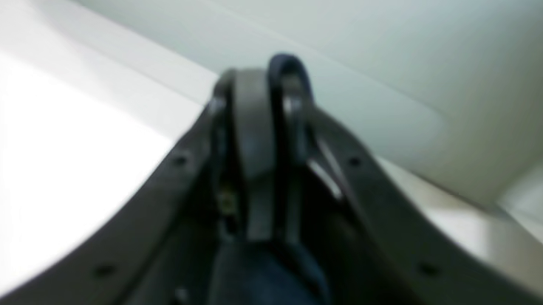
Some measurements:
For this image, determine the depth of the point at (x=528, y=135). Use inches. Somewhere near 15.3 in.
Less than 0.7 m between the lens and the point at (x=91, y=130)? yes
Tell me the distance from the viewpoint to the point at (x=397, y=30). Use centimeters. The depth is 36.3 cm.
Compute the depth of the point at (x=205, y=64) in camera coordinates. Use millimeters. I'd estimate 503 mm.
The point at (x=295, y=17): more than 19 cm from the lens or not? yes
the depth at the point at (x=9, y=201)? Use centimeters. The point at (x=9, y=201) sits about 36.3 cm away.
